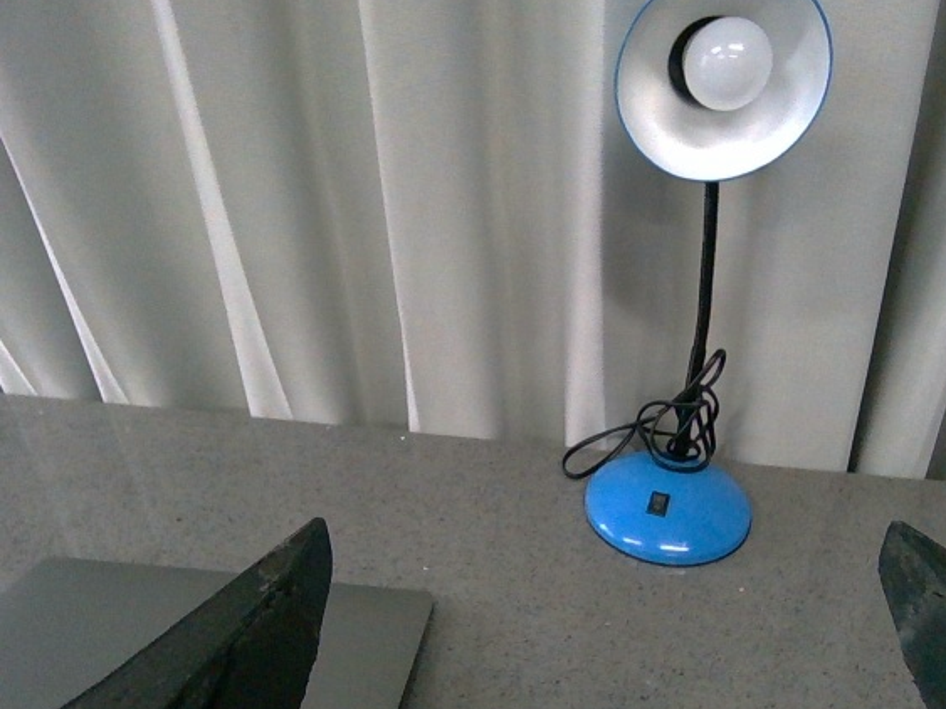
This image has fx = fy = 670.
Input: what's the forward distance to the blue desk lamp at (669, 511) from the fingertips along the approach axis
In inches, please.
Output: ~13.0 inches.
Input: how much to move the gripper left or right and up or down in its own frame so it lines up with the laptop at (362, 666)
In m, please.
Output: Left by 0.119 meters, then down by 0.291 meters.
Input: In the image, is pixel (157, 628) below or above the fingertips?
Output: Below.
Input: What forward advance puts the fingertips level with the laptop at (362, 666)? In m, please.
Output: ~0.198 meters.
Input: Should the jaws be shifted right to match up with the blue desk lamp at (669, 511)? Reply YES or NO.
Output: YES.
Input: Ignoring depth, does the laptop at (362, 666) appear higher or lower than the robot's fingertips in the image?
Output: Lower.
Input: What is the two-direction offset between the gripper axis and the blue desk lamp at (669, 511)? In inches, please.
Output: Right by 3.7 inches, then down by 10.9 inches.
